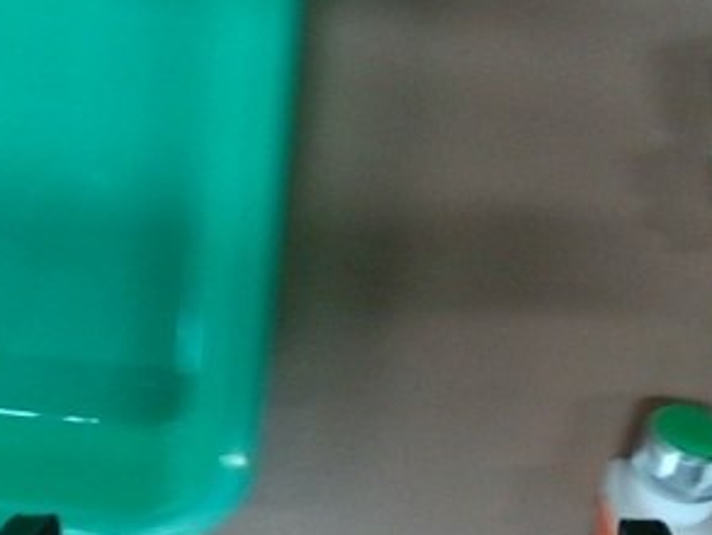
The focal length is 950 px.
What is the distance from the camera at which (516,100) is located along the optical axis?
25.6cm

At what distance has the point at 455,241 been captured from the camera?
27.9 centimetres

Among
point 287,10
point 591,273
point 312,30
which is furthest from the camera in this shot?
point 591,273

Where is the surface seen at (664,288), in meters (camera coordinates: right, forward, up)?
(0.094, 0.285, -0.006)

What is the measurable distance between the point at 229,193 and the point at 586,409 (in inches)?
5.55

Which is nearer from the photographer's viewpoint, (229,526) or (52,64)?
(52,64)

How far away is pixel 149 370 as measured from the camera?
0.995 feet

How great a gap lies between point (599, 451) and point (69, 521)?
0.17 m

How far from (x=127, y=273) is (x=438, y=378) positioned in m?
0.10

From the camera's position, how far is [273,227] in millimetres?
248

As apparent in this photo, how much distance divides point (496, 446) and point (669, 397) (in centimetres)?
5.8

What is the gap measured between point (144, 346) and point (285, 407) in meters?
0.05

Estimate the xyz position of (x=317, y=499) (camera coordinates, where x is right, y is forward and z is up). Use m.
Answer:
(-0.013, 0.330, -0.078)

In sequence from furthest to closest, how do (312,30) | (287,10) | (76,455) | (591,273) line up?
(76,455) → (591,273) → (312,30) → (287,10)

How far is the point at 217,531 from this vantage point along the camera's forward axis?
0.34 meters

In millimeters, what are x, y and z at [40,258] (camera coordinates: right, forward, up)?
(-94, 286, 3)

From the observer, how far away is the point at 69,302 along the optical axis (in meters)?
0.29

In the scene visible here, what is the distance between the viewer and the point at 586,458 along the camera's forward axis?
318 millimetres

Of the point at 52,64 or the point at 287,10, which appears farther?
the point at 52,64

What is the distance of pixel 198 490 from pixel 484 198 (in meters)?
0.12

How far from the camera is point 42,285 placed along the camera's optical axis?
0.954 feet

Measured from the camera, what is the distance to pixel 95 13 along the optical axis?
24.9cm

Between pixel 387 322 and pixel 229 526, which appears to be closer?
pixel 387 322
